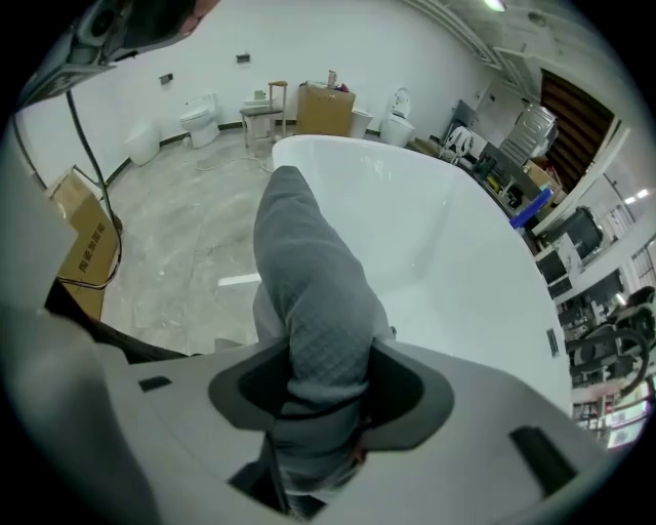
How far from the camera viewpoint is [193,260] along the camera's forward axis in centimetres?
64.5

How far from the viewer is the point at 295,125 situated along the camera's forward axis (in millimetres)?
1977

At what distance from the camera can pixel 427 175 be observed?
0.455m

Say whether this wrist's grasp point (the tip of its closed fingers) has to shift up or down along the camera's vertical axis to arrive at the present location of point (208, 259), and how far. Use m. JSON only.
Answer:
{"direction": "up", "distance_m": 0.063}

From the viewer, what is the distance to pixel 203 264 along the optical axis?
2.133 ft

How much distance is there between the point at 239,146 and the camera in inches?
54.47

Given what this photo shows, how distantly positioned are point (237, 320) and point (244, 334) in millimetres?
68

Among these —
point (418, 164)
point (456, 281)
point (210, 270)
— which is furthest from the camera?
point (210, 270)

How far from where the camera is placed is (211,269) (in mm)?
646

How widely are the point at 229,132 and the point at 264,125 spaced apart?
669 mm

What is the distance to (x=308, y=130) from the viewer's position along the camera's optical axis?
158.2 cm

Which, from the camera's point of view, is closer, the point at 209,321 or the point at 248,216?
the point at 209,321

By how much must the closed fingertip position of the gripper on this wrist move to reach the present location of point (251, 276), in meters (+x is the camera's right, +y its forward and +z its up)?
(-0.362, 0.559, -0.014)

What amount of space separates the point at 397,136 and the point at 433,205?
252.0 cm

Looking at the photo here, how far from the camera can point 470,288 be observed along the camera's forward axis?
1.493 ft

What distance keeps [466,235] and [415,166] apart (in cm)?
32.3

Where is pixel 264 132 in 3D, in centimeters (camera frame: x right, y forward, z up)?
(-84.0, 152.4, 162.8)

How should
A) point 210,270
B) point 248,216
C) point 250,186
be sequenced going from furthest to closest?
point 250,186
point 248,216
point 210,270

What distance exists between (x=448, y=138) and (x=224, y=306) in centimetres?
319.7

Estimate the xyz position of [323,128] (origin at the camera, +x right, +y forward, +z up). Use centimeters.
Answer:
(-10.4, 159.1, 167.7)

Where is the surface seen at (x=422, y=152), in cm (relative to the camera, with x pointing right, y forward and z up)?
(168.8, 226.6, 203.4)

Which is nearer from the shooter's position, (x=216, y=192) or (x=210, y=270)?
(x=210, y=270)

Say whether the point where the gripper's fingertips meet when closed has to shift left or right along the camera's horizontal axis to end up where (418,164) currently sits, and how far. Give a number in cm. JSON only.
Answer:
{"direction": "right", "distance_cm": 29.2}

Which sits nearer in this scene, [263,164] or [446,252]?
[446,252]

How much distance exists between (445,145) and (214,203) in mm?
3033

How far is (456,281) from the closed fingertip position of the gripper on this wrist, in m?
0.640

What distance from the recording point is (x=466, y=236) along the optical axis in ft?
1.553
